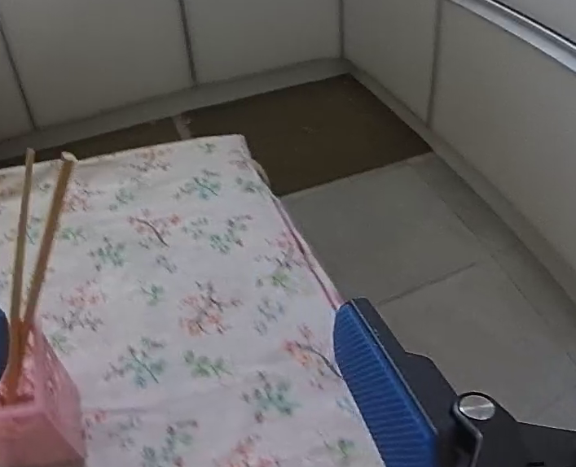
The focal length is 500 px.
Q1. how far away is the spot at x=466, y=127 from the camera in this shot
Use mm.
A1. 908 millimeters

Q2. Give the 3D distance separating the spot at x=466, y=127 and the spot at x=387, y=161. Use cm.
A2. 21.8 centimeters

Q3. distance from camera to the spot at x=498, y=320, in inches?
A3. 30.7 inches

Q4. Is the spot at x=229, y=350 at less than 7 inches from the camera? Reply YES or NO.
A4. NO

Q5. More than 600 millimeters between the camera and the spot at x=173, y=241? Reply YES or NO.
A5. NO

